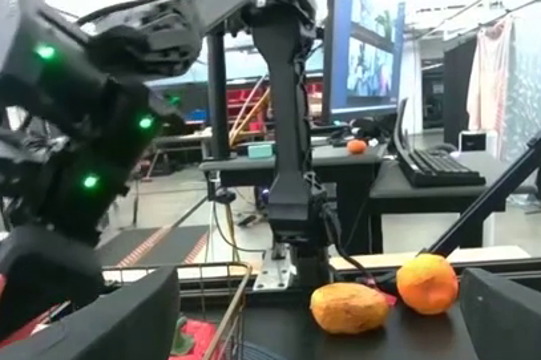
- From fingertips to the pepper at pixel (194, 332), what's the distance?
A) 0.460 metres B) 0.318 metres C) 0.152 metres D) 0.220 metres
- B
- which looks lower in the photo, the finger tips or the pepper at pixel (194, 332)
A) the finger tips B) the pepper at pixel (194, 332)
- B
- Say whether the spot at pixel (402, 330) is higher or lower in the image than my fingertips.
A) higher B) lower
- B
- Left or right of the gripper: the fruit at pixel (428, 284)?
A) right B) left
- A
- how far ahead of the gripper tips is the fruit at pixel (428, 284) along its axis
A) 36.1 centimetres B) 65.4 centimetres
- A
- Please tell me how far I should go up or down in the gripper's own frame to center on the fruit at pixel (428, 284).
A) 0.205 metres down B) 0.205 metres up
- A
